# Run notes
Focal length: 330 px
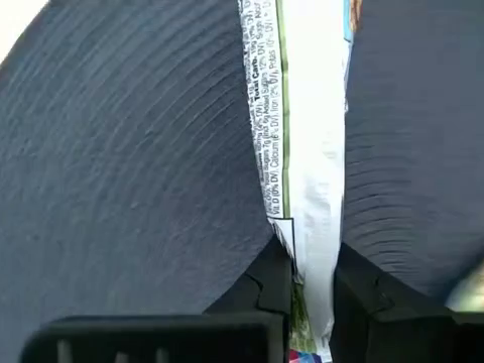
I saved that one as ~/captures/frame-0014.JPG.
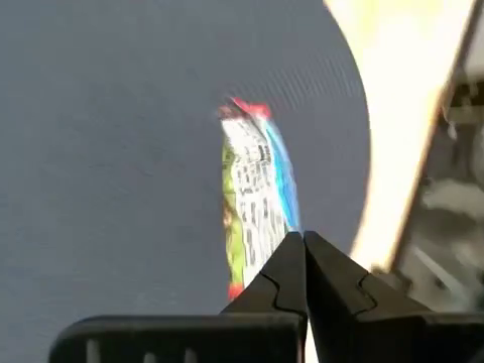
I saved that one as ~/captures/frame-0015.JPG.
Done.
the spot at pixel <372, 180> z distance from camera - 277 mm.
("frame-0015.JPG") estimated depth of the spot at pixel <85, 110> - 200 mm.
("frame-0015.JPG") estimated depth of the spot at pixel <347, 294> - 63 mm.
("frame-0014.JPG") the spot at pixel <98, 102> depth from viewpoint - 130 mm.
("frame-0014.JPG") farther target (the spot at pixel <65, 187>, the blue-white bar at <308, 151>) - The spot at pixel <65, 187>.
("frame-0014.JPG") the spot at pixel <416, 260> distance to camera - 145 mm.
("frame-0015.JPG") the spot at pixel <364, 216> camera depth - 279 mm.
